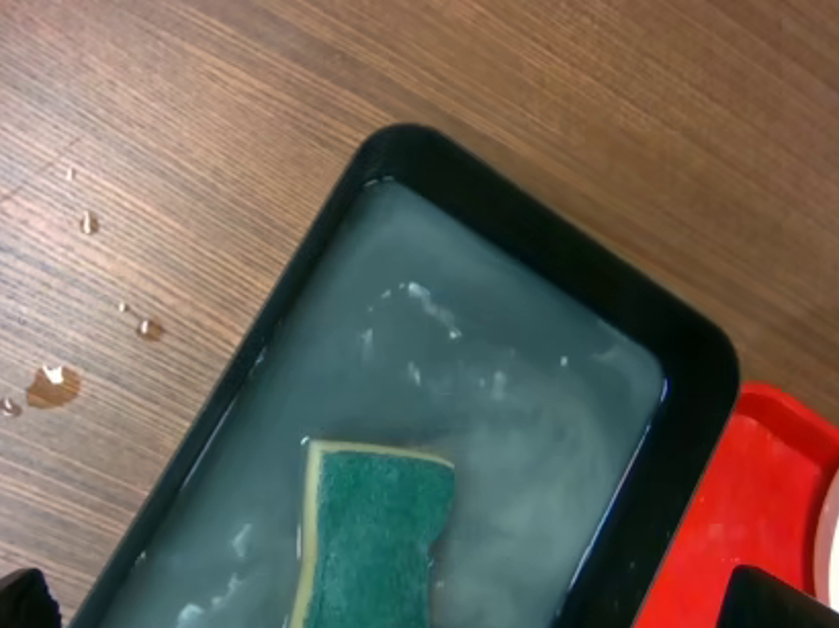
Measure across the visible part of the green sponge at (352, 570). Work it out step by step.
Real size: about 4.8 cm
Endpoints: (301, 564), (427, 580)
Size in the image = sqrt((427 - 301)^2 + (580 - 564)^2) = 127 px
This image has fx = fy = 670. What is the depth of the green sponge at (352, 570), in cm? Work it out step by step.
Distance = focal length * real size / size in the image = 670 * 4.8 / 127 = 25.3 cm
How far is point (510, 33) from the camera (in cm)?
31.1
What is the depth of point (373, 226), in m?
0.28
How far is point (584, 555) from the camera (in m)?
0.30
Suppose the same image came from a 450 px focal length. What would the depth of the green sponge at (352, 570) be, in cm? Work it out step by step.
Distance = focal length * real size / size in the image = 450 * 4.8 / 127 = 17.0 cm
